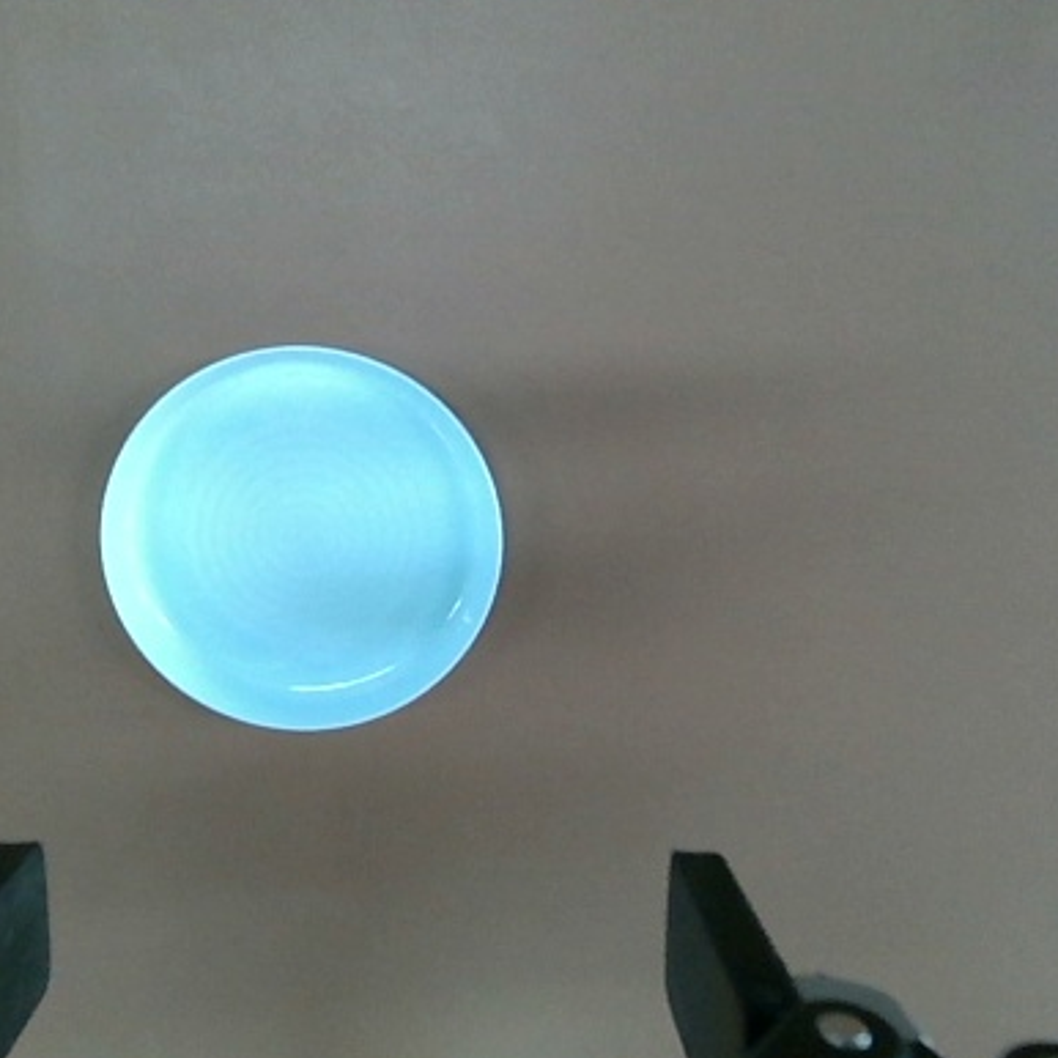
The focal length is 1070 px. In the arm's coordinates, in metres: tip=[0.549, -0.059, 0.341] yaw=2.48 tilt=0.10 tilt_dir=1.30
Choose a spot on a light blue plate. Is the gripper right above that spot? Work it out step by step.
Light blue plate: at (300, 511)
Spot straight below the gripper: (378, 467)
Gap right in the image ≈ -0.037 m
Gap up in the image ≈ -0.020 m
Image right, in the arm's axes = (cos(yaw), sin(yaw)) = (cos(2.48), sin(2.48)) = (-0.789, 0.614)
Image up, in the arm's axes = (-sin(yaw), cos(yaw)) = (-0.614, -0.789)
Move = gap right × image right + gap up × image up = -0.037 × (-0.789, 0.614) + (-0.020) × (-0.614, -0.789) = (0.041, -0.007) m
New position = tip + move = (0.549, -0.059) + (0.041, -0.007) = (0.590, -0.066) m
Distance to move = √(0.041² + (-0.007)²) = 0.042 m
Lined up (within 0.02 m)? 0.042 ≥ 0.02, so no
